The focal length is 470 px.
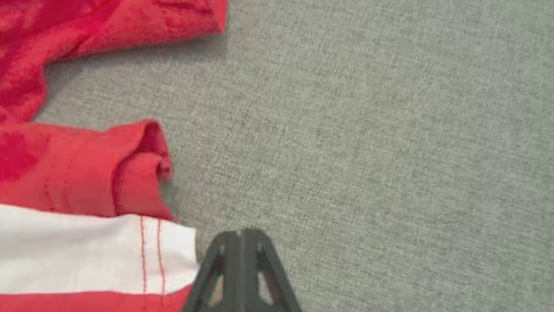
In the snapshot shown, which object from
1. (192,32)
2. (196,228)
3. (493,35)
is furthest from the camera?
(493,35)

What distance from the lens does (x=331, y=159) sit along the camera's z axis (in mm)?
169

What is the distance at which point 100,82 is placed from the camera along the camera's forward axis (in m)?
0.183

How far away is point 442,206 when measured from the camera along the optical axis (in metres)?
0.162

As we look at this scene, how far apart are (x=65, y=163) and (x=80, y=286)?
1.38 inches

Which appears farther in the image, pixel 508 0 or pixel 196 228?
pixel 508 0

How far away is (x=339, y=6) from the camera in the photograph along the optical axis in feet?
0.681

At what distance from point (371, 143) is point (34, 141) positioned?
112 mm

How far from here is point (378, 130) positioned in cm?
17.6

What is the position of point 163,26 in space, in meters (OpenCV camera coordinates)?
(-0.042, -0.047, 0.176)

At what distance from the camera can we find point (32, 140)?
0.138 metres

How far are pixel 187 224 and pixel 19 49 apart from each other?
90 mm

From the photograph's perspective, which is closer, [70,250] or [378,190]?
[70,250]

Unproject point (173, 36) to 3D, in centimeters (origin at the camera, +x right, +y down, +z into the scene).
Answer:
(-3.9, -4.4, 17.9)

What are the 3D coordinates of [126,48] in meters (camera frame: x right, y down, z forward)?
(-0.061, -0.043, 0.192)

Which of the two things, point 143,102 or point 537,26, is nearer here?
point 143,102

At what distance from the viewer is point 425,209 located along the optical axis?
161mm

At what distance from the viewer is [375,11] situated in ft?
0.679

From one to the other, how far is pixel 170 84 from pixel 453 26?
116 millimetres

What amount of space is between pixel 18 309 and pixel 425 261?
0.121 metres

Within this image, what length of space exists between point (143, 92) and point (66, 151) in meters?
0.053

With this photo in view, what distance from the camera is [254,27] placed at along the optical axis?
200mm

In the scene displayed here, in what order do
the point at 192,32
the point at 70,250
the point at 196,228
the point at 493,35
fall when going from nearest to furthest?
1. the point at 70,250
2. the point at 196,228
3. the point at 192,32
4. the point at 493,35
